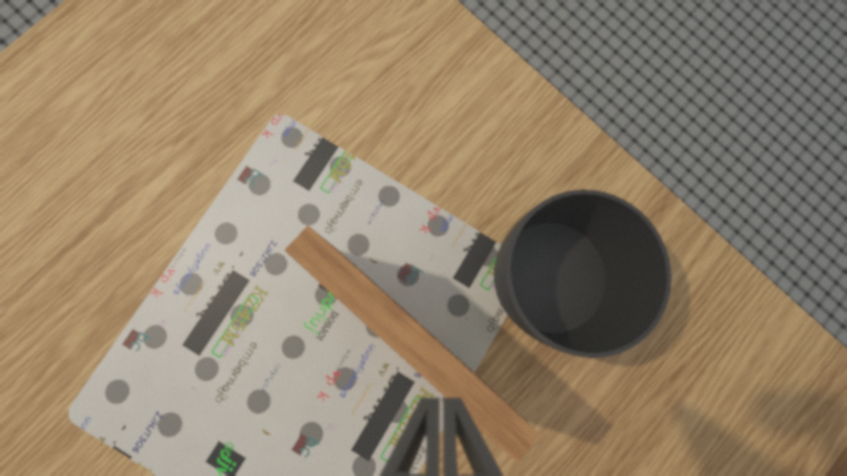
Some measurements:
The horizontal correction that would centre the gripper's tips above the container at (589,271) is 5.4 inches.
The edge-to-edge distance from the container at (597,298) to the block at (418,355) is 1.9 inches.
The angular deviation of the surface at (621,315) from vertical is 6°.
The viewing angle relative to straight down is 8°.
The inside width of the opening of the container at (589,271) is 4.6 inches.
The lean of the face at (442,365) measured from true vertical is 90°.
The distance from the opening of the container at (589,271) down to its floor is 3.3 inches.
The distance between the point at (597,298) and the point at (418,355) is 8.7 inches.
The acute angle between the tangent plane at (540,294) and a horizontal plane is 0°.
